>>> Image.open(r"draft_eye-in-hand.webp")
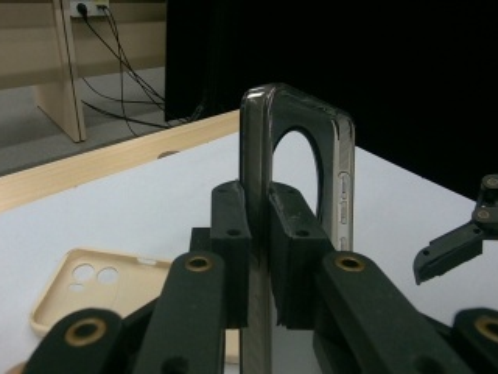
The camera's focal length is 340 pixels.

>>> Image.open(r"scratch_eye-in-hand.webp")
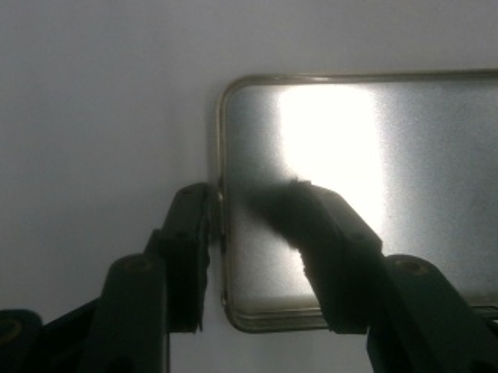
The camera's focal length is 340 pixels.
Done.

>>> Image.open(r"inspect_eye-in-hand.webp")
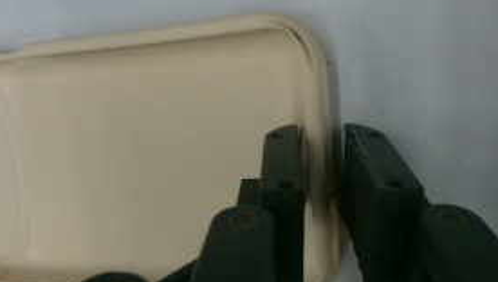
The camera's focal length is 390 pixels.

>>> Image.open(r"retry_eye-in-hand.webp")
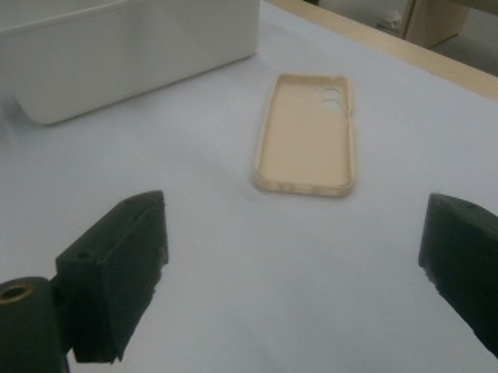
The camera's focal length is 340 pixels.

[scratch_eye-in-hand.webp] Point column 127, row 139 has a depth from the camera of 0.3 feet.
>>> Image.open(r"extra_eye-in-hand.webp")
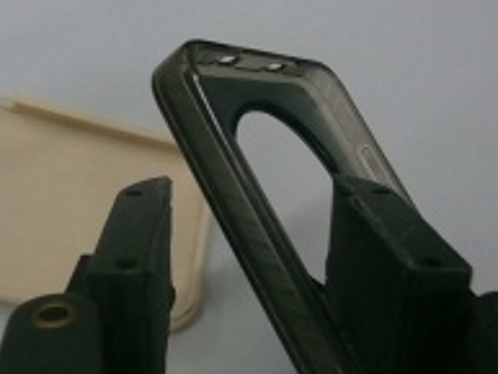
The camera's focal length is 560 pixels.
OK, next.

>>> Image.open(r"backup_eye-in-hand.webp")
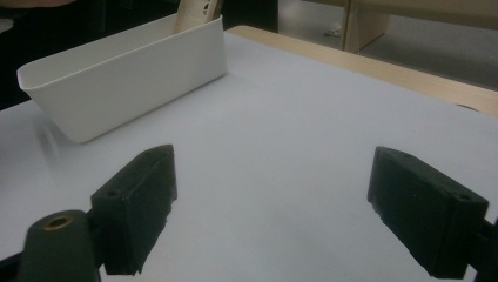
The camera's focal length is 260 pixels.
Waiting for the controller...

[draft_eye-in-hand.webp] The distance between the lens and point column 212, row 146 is 1.6 feet.
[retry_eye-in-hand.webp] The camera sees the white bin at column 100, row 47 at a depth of 1.0 feet.
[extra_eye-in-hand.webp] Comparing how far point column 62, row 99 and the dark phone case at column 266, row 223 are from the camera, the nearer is the dark phone case at column 266, row 223.
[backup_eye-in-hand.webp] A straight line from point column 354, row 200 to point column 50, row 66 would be 1.4 feet long.
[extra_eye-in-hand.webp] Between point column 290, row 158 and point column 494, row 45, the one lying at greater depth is point column 494, row 45.
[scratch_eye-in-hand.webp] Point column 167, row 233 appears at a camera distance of 0.2 feet.
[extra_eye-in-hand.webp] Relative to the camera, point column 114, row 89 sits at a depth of 0.8 feet.
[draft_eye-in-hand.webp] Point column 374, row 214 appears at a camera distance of 1.4 feet.
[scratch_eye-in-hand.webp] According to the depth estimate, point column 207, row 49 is 0.3 feet from the camera.
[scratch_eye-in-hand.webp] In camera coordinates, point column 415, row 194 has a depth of 0.4 feet.
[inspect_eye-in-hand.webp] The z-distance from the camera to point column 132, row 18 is 0.4 feet.
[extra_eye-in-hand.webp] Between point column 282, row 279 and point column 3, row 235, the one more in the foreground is point column 282, row 279.
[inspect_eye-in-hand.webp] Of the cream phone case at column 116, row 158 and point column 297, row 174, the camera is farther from the cream phone case at column 116, row 158.
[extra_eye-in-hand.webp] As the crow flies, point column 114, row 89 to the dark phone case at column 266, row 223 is 0.5 feet.
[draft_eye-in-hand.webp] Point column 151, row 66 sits 5.7 feet from the camera.
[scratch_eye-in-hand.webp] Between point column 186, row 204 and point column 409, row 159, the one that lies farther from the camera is point column 409, row 159.
